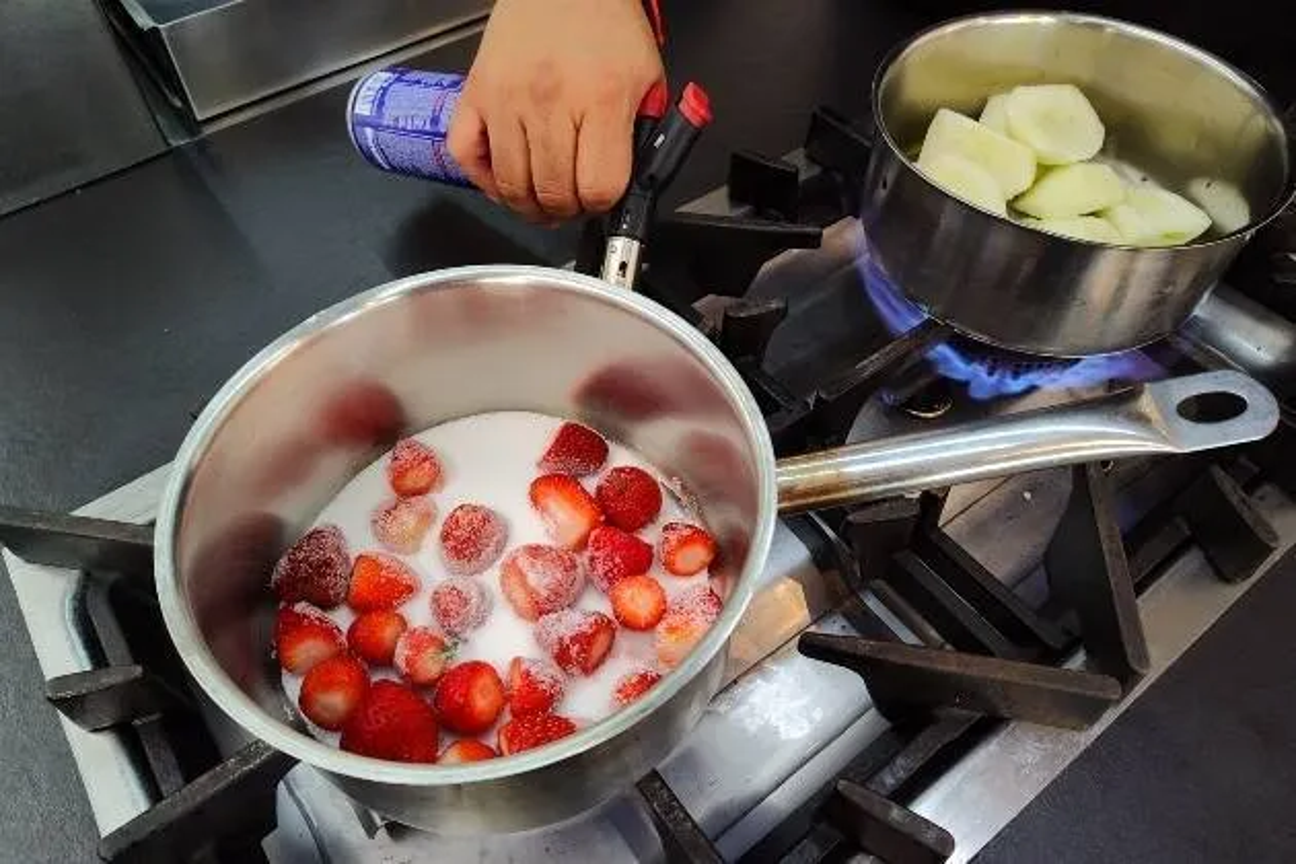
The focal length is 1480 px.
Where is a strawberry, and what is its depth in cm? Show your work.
Position in the image: (391, 725)
Opposite edges: (346, 721), (437, 731)
Size in pixels = √((437 − 346)² + (731 − 721)²) = 92 px
Real size ≈ 3.2 cm
Distance = focal length × real size ÷ size in pixels = 1480 × 3.2 ÷ 92 = 51.5 cm
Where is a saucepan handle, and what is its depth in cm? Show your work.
Position in the image: (1037, 441)
Opposite edges: (778, 486), (1272, 400)
Size in pixels = √((1272 − 778)² + (486 − 400)²) = 501 px
Real size ≈ 18.1 cm
Distance = focal length × real size ÷ size in pixels = 1480 × 18.1 ÷ 501 = 53.5 cm
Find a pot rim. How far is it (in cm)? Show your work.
Position in the image: (488, 766)
Opposite edges: (173, 636), (760, 420)
Size in pixels = √((760 − 173)² + (636 − 420)²) = 625 px
Real size ≈ 19.5 cm
Distance = focal length × real size ÷ size in pixels = 1480 × 19.5 ÷ 625 = 46.2 cm
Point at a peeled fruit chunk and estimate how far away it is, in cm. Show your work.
Position in the image: (980, 151)
Opposite edges: (928, 126), (1033, 175)
Size in pixels = √((1033 − 928)² + (175 − 126)²) = 116 px
Real size ≈ 5.2 cm
Distance = focal length × real size ÷ size in pixels = 1480 × 5.2 ÷ 116 = 66.3 cm
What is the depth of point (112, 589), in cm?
57.0
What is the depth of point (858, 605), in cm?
59.3
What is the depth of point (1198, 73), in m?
0.68
